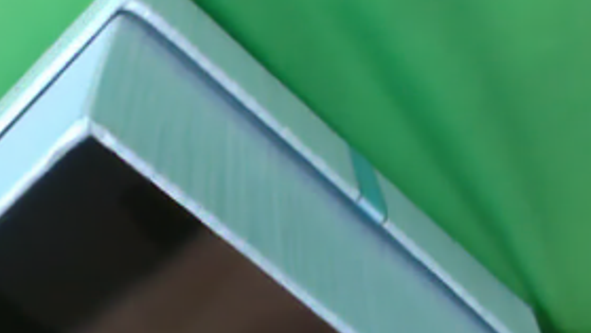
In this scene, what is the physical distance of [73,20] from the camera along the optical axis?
0.790 feet

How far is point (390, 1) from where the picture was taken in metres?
0.24

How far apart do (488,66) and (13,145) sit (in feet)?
0.40

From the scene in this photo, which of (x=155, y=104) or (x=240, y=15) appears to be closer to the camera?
(x=155, y=104)

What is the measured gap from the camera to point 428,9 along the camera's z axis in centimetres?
24.1

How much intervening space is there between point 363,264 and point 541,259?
8.5cm

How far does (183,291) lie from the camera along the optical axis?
0.28 meters

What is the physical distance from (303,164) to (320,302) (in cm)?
4.2

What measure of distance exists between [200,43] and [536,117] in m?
0.10

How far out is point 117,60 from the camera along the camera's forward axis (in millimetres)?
179

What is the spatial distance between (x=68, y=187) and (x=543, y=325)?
141mm

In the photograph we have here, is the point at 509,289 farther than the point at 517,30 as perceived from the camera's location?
Yes

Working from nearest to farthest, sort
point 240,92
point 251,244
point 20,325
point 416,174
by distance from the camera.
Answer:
point 251,244 < point 240,92 < point 416,174 < point 20,325

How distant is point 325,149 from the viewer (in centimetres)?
22.6

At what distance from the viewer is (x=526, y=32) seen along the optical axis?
24.4cm

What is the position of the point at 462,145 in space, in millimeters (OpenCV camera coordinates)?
(44, -6, 258)

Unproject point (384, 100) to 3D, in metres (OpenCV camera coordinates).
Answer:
(0.023, -0.017, 0.251)

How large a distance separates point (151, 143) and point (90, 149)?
0.297 feet

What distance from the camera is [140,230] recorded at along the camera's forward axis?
267 mm

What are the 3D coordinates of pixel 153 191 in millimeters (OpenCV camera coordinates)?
(-39, 7, 261)

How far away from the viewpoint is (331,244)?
200 millimetres

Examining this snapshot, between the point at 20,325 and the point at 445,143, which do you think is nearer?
the point at 445,143

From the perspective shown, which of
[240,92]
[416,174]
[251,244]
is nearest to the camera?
[251,244]
